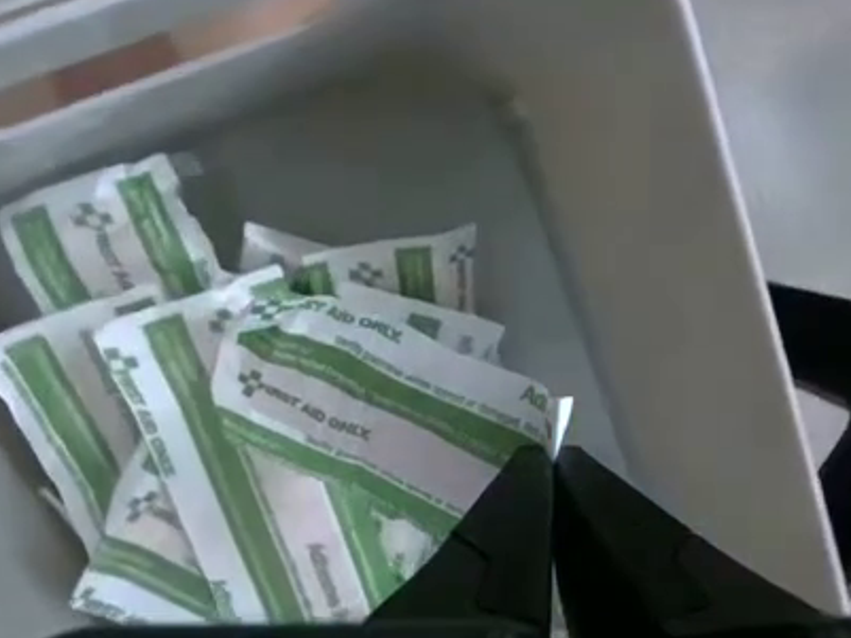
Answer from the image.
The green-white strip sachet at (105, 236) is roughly 0.9 inches across.
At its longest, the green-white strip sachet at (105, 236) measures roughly 1.3 inches.
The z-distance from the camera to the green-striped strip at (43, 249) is 4.8 inches.
